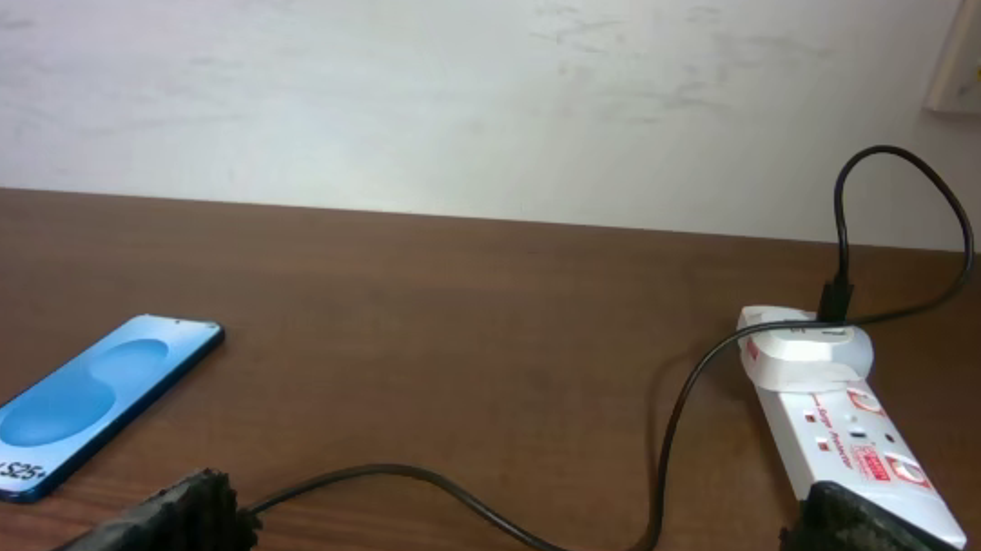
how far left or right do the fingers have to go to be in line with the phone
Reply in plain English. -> 26.7cm left to line up with the phone.
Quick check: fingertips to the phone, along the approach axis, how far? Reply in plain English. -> That'd be 17.5cm.
